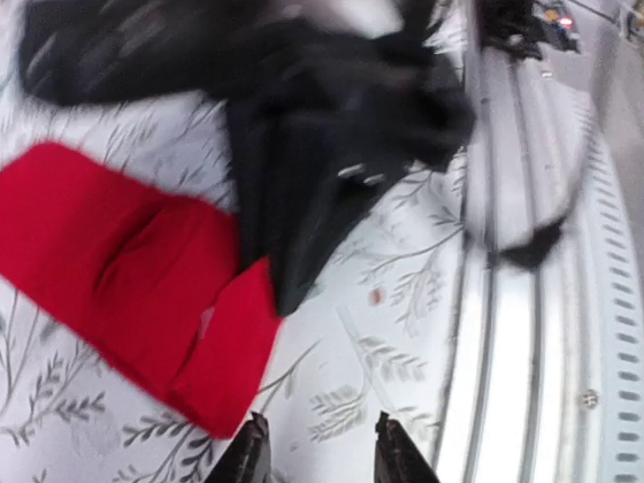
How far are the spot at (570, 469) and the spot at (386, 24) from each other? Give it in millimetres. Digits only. 198
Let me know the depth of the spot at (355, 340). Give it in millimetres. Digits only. 162
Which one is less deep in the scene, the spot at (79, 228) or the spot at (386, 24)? spot at (386, 24)
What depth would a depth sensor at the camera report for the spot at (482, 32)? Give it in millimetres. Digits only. 324
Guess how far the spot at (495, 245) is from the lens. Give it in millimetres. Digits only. 195
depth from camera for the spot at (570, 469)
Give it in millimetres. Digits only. 135
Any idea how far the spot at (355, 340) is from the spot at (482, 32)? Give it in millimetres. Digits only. 326
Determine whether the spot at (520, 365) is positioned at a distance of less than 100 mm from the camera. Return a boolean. false
